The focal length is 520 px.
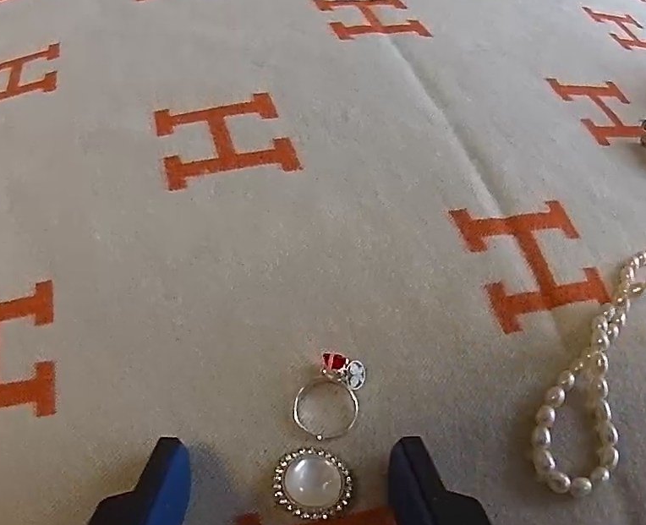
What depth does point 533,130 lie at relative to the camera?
0.20m

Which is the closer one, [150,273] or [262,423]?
[262,423]

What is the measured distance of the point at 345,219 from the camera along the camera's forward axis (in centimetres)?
16.4

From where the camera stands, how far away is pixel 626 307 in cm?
15.2

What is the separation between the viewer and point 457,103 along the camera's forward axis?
20.1cm

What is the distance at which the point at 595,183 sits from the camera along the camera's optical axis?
0.18 meters

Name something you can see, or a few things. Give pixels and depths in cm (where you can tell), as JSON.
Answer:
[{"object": "brooch", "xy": [313, 484], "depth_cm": 11.9}, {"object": "pearl necklace", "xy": [607, 332]}]

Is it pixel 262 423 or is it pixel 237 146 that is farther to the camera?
pixel 237 146

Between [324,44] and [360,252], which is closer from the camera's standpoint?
[360,252]

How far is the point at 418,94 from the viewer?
0.20 metres

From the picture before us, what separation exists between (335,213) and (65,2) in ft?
0.72

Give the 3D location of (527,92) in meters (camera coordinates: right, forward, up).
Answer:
(0.091, 0.211, 0.077)

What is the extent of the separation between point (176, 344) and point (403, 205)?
0.08 m

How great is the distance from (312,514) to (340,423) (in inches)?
0.97

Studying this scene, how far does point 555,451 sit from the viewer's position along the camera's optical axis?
12.6 centimetres

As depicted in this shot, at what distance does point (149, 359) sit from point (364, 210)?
81 millimetres

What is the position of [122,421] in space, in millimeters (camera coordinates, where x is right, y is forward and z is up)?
(-53, 124, -41)

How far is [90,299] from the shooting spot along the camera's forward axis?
5.66 inches
